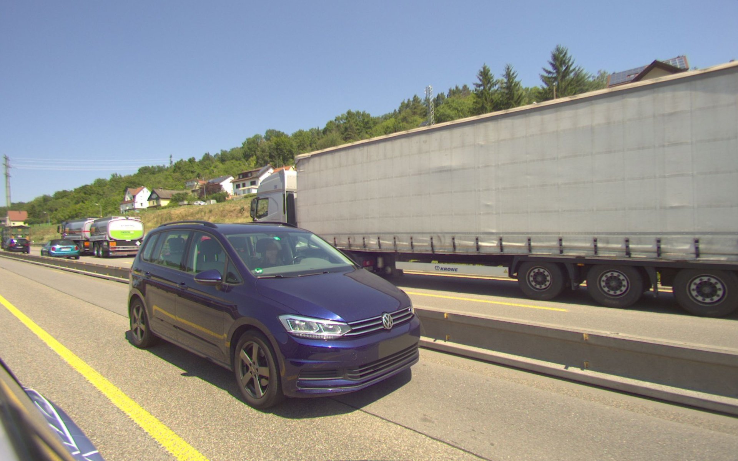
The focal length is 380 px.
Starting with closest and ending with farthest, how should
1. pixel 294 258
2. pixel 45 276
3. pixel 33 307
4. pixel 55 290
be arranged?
pixel 294 258 → pixel 33 307 → pixel 55 290 → pixel 45 276

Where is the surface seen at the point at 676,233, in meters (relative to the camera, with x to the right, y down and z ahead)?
(5.26, 0.07, 6.44)

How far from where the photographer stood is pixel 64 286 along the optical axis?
12053 millimetres

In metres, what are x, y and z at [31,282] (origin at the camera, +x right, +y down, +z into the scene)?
(-11.62, 1.80, 13.44)

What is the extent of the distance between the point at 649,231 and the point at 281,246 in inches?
247

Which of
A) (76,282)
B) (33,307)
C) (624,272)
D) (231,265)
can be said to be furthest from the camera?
(76,282)

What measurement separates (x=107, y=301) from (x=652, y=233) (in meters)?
11.3

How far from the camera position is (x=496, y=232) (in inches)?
332

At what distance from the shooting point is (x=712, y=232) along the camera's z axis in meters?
6.13

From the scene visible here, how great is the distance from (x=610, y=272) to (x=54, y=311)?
1100 centimetres

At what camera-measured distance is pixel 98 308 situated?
8.04 metres

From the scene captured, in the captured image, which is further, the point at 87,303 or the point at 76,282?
the point at 76,282

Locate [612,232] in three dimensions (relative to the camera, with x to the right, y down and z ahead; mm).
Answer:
(4561, 68, 7028)

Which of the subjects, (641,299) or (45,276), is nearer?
(641,299)

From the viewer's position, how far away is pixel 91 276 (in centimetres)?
1461

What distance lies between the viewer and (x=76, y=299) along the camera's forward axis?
30.4 ft

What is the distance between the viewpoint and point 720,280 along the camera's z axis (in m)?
6.24

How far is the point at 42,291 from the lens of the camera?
1109 centimetres

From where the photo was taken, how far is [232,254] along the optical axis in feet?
18.9

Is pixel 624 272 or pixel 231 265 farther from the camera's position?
pixel 624 272

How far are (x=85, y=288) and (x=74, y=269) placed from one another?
251 inches

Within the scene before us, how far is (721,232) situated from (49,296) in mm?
14378

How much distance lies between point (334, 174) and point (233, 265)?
6463 mm
